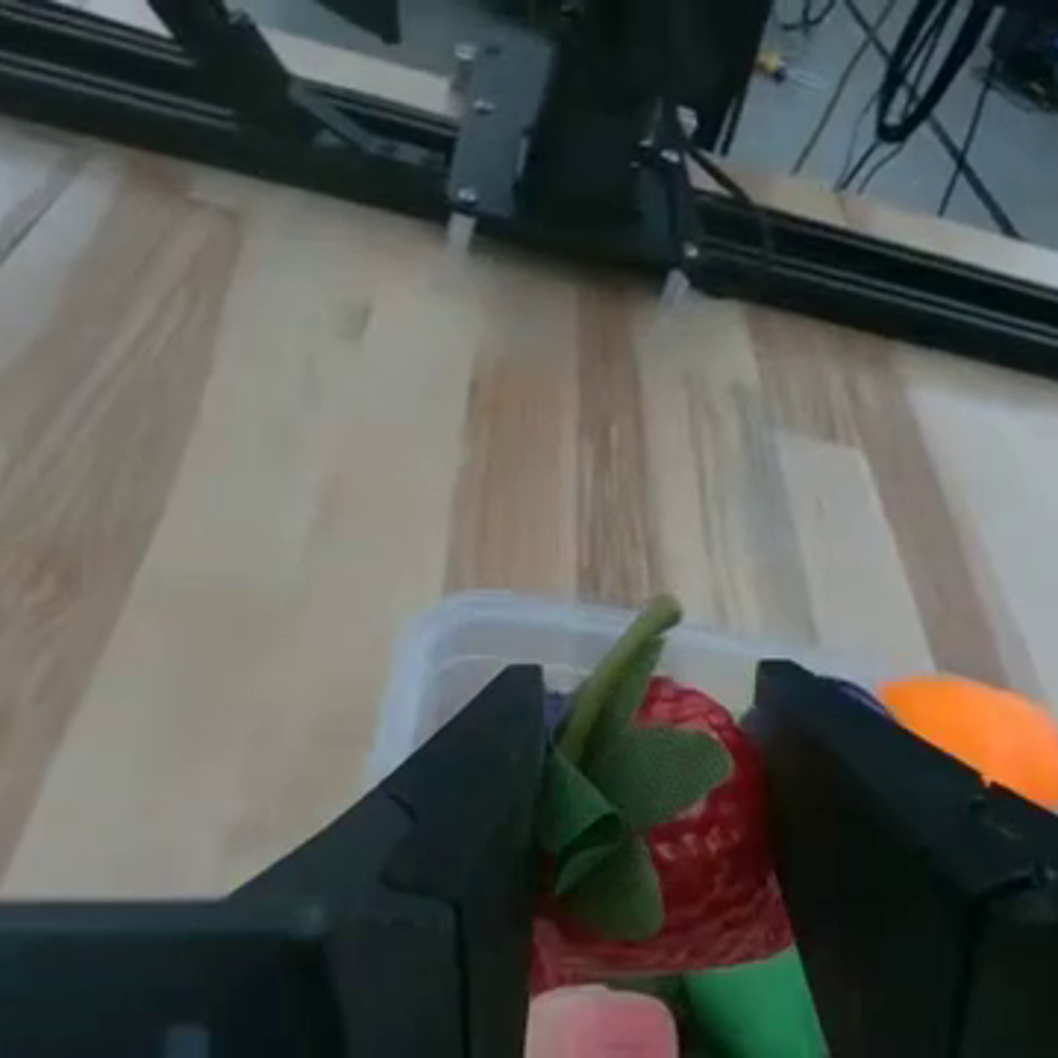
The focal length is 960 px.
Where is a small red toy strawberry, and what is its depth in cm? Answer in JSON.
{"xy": [662, 906], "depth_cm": 8.9}
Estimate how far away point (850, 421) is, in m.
0.437
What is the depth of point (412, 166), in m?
0.442
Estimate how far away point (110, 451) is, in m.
0.302
